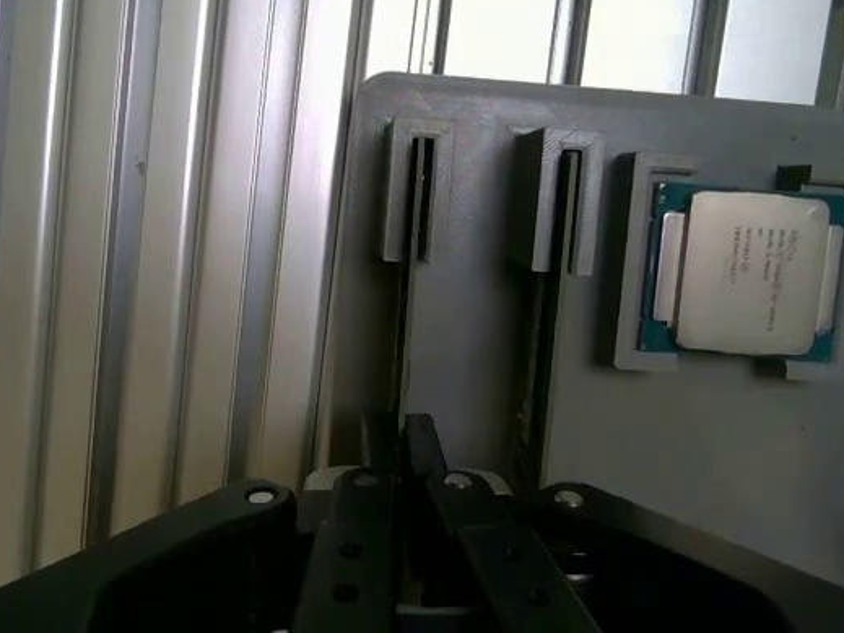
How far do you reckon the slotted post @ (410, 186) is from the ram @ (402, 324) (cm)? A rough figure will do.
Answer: 4cm.
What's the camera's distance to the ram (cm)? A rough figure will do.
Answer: 16cm.
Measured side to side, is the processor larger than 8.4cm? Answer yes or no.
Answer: No.
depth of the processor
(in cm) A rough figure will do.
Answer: 16cm.
